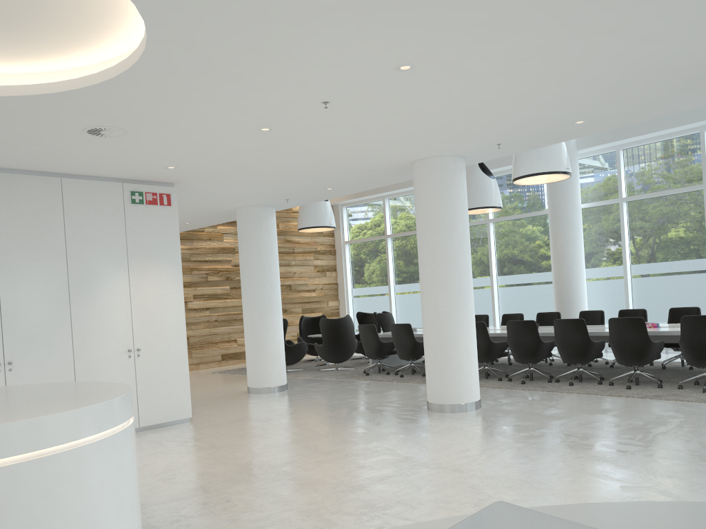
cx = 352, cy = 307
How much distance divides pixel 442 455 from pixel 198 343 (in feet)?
34.6

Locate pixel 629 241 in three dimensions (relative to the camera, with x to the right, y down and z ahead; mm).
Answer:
(5776, -1366, 12757)

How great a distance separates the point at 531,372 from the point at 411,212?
8147mm

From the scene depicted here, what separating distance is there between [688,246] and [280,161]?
887cm

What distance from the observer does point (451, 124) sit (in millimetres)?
6025

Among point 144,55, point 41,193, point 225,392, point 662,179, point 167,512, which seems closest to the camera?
point 144,55

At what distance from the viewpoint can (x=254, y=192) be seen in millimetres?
8911

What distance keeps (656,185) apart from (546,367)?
4.64 metres

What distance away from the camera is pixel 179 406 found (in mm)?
7827

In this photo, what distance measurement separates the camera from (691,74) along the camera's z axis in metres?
5.03

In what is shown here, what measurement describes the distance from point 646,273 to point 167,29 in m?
11.5

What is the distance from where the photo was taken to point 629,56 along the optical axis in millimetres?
4523

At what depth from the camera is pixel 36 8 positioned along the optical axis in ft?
12.1

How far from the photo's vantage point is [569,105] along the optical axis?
18.6ft

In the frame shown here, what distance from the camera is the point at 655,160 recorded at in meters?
12.3

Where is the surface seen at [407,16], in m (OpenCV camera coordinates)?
(0.32, -1.74, 3.66)

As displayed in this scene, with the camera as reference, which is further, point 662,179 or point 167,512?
point 662,179

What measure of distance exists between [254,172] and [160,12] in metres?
4.19

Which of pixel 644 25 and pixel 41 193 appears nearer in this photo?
pixel 644 25

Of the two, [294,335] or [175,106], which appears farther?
[294,335]

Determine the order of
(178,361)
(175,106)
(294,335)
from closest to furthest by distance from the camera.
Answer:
(175,106) < (178,361) < (294,335)

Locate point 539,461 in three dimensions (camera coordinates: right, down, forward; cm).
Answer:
(154, 128, 504)

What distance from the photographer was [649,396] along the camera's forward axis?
7515 millimetres
